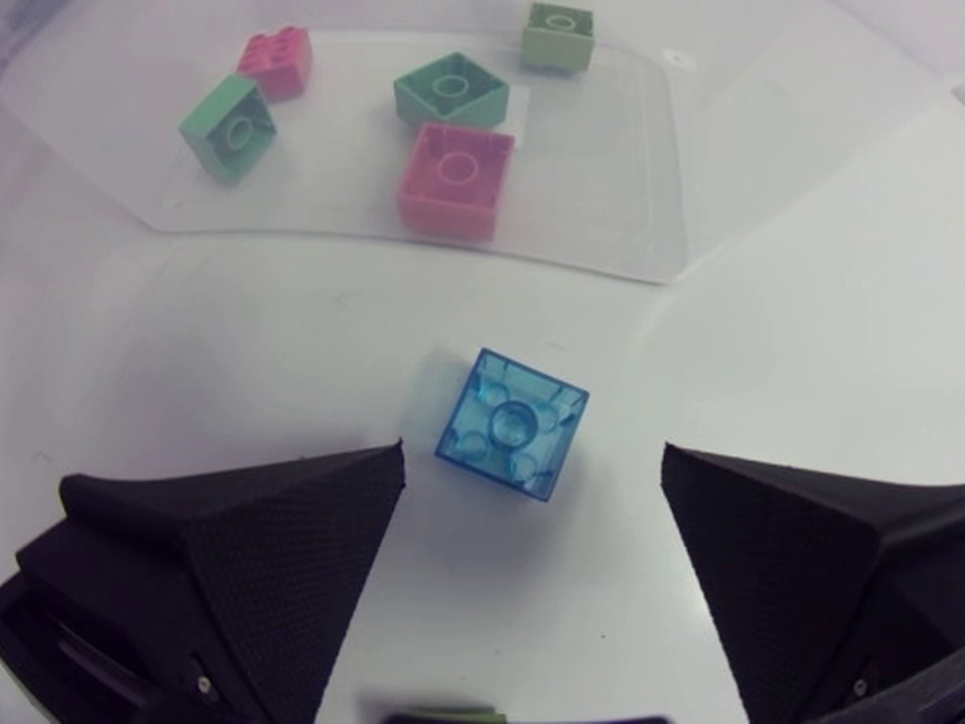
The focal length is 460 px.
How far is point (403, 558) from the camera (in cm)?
12.2
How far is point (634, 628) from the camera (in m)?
0.122
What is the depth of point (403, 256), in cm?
15.2
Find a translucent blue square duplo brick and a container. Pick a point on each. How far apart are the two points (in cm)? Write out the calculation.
Translucent blue square duplo brick: pixel (519, 411), depth ≈ 11.9 cm
Container: pixel (732, 93), depth ≈ 20.7 cm
Gap across the image ≈ 18.8 cm
Depth gap = 20.7 - 11.9 = 8.8 cm
Straight-line distance = √(gap across the image² + depth gap²) = √(18.8² + 8.8²) = 20.8 cm
